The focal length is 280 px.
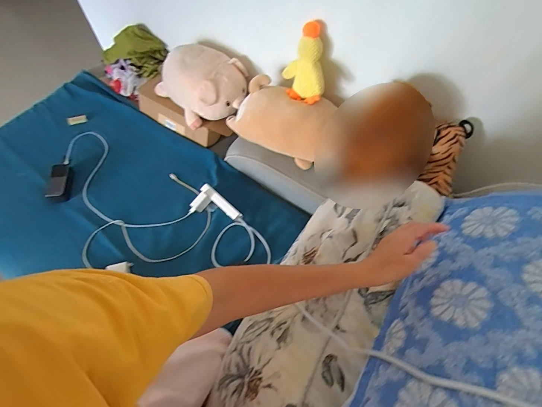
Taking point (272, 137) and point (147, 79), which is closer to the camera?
point (272, 137)

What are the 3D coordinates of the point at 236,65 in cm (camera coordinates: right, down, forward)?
(-12.3, -50.0, 100.8)

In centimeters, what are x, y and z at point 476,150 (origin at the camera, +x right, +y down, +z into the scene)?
(59.1, -15.2, 80.0)

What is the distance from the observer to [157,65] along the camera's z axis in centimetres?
121.4

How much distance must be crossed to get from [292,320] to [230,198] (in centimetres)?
55.6

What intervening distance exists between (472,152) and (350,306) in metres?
0.595

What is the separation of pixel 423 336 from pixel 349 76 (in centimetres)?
75.7

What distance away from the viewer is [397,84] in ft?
2.392

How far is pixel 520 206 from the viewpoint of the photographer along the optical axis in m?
0.463

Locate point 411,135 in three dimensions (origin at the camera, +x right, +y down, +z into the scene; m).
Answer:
(0.391, -0.190, 0.772)

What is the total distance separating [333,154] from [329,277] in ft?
1.870

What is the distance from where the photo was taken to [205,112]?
3.370 ft

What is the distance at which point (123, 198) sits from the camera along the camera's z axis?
1.075 meters

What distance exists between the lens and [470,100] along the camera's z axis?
0.749m

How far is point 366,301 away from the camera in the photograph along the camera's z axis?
0.579 metres

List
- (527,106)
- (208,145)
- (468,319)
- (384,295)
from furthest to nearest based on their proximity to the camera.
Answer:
1. (208,145)
2. (527,106)
3. (384,295)
4. (468,319)

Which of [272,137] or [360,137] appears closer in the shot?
[360,137]

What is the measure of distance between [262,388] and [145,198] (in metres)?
0.799

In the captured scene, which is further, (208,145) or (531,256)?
(208,145)

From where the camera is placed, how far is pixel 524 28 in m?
0.610

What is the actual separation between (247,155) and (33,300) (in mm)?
875

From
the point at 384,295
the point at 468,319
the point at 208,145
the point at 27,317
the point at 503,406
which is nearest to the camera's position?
the point at 27,317

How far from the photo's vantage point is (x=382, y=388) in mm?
401
